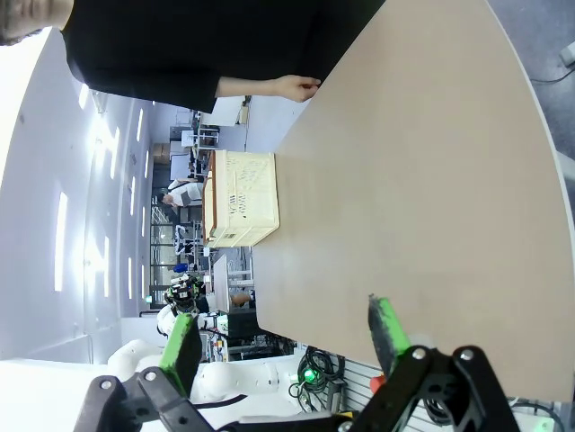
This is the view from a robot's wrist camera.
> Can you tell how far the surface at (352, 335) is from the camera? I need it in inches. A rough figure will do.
~24 inches.
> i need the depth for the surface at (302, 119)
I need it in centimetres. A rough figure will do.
~84 centimetres.
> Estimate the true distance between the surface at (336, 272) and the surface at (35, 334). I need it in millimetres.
~3439 millimetres.
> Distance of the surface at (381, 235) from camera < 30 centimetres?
No.
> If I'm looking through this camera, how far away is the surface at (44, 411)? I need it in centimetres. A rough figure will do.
~121 centimetres.
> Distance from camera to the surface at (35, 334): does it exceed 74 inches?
Yes.
